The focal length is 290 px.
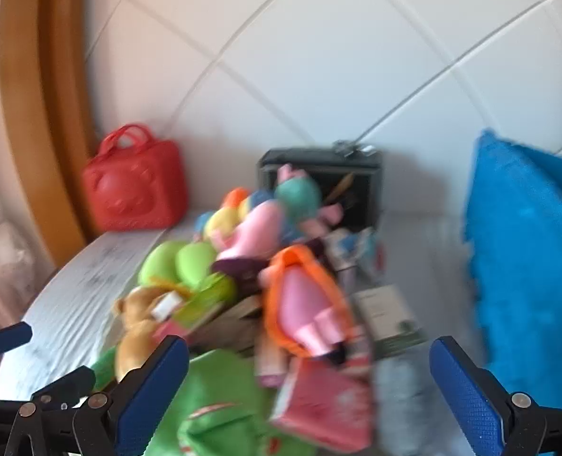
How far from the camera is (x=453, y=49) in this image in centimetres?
53.2

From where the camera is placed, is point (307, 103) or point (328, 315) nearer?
point (328, 315)

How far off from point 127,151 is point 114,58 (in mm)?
321

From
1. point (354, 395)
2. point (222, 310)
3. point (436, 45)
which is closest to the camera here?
point (354, 395)

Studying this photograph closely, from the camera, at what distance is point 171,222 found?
756 millimetres

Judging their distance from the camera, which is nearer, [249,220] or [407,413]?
[407,413]

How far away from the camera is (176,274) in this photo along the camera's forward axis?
0.499 m

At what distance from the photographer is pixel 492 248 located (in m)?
0.342

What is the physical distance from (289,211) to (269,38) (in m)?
0.439

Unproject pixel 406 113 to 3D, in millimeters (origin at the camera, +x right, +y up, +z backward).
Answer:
(308, 296, -649)

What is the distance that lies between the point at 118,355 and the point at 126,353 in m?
0.025

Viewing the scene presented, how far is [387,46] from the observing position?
57.3 cm

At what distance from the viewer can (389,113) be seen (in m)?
0.659

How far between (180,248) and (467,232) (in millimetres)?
564

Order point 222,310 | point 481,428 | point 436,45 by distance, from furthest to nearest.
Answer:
point 436,45
point 222,310
point 481,428

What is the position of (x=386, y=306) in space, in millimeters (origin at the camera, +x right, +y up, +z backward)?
(176, -131, -453)

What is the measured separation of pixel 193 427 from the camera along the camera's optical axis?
0.234 m

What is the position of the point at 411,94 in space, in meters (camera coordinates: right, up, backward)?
(0.312, 0.340, -0.622)

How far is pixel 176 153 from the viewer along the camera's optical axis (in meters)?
0.733

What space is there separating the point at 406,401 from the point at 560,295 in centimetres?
20.5

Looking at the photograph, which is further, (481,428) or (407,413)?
(407,413)

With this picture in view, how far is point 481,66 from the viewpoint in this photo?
0.531 metres

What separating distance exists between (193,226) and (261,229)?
0.450m
